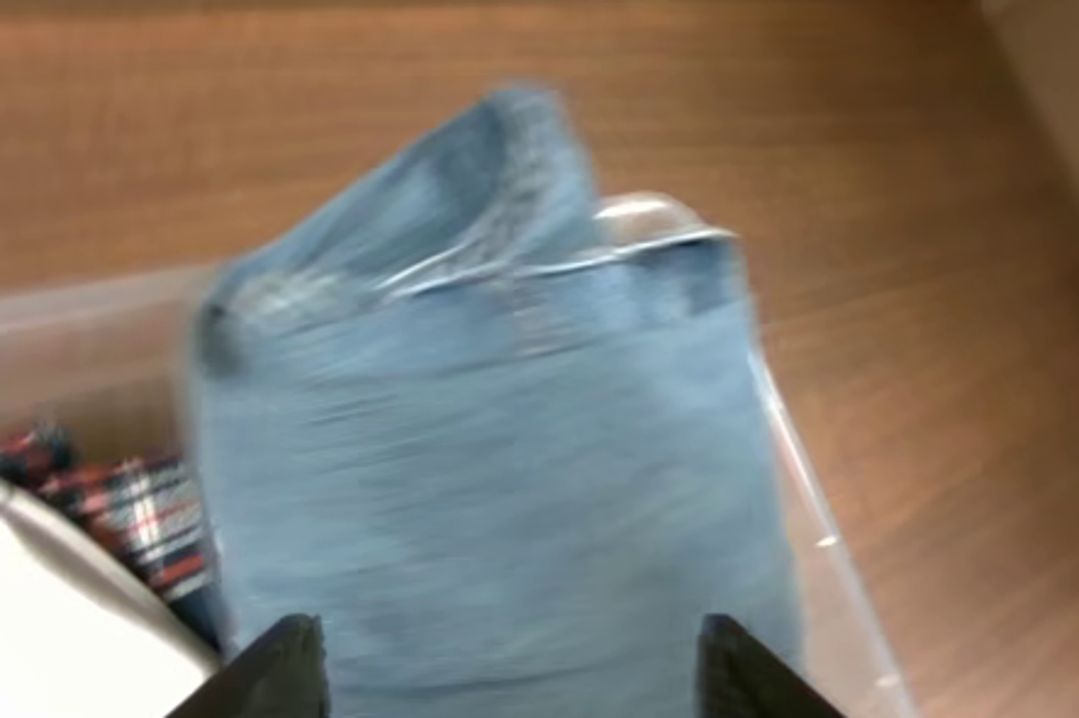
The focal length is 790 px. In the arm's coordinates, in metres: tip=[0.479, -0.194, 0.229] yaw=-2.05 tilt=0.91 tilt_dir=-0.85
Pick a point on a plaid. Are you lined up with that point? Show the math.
Plaid: at (127, 507)
Where the gripper would land if it went straight down: (238, 670)
Offset right in the picture ≈ -0.047 m
Offset up in the picture ≈ 0.042 m
Picture right, in the arm's axes = (cos(yaw), sin(yaw)) = (cos(-2.05), sin(-2.05)) = (-0.461, -0.887)
Picture up, in the arm's axes = (-sin(yaw), cos(yaw)) = (0.887, -0.461)
Move = offset right × picture right + offset up × picture up = -0.047 × (-0.461, -0.887) + 0.042 × (0.887, -0.461) = (0.059, 0.022) m
Goal = tip + move = (0.479, -0.194) + (0.059, 0.022) = (0.538, -0.172) m
Distance to move = √(0.059² + 0.022²) = 0.063 m
Lined up (within 0.02 m)? 0.063 ≥ 0.02, so no
